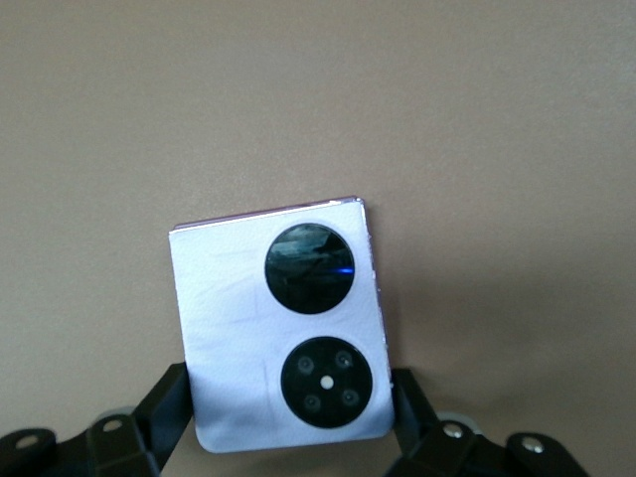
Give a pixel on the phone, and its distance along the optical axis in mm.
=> [279, 328], 138 millimetres
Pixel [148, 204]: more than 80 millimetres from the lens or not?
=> Yes
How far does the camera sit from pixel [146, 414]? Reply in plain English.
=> The image puts pixel [146, 414] at a depth of 116 millimetres.
